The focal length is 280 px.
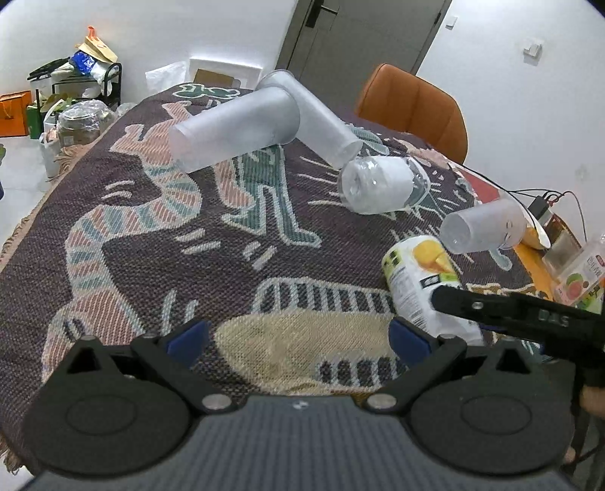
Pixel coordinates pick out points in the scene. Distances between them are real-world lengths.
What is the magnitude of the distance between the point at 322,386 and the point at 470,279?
0.25 metres

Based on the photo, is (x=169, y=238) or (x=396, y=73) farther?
(x=396, y=73)

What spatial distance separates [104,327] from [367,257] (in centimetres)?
23.5

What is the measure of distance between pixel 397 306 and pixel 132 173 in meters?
0.28

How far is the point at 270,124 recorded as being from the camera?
29.8 centimetres

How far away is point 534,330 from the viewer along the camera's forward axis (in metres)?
0.11

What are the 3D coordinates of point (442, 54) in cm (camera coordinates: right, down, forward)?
(84.7, -117.0, 119.2)

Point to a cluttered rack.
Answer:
(76, 87)

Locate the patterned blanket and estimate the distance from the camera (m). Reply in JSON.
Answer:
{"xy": [188, 246], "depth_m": 0.213}

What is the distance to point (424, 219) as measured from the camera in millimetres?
358

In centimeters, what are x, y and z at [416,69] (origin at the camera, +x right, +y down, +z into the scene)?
(76.0, -118.8, 142.3)

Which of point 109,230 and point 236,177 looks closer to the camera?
point 109,230

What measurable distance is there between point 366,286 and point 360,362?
7.4cm

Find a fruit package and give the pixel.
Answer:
[574, 279]

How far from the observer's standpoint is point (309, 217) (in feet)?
0.94

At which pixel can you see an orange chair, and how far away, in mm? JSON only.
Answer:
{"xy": [416, 110], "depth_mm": 804}

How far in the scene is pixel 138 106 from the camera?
35.2 centimetres

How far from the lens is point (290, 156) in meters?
0.35

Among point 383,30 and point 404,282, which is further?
point 383,30

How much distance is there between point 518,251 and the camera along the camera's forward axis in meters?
0.46

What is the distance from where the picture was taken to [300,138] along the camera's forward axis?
0.38 meters
